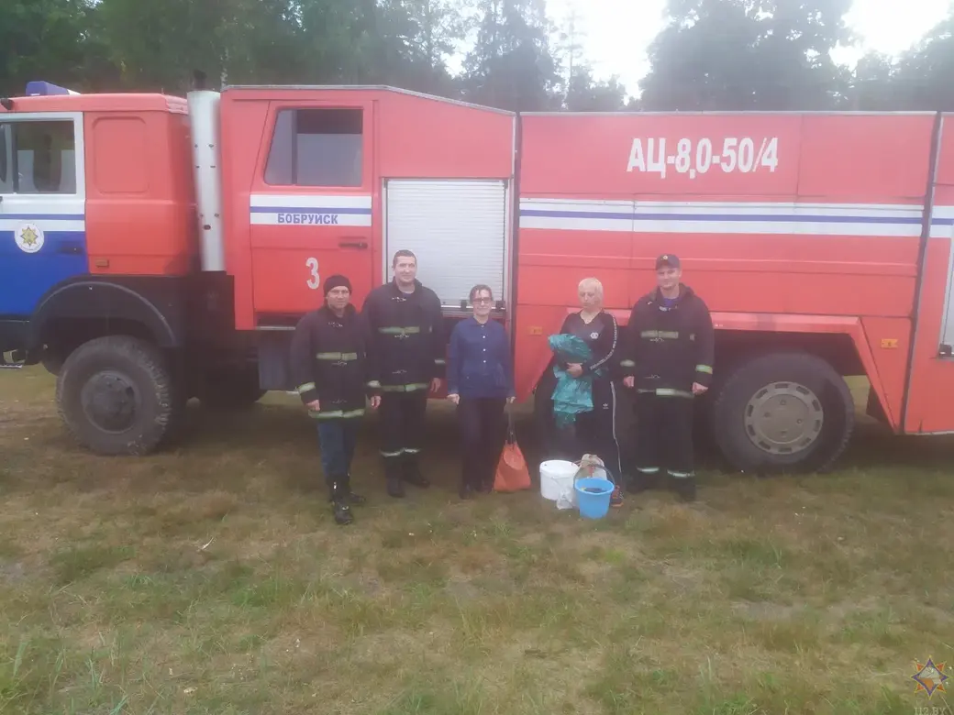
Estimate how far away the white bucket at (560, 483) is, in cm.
504.3
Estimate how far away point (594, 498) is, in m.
4.863
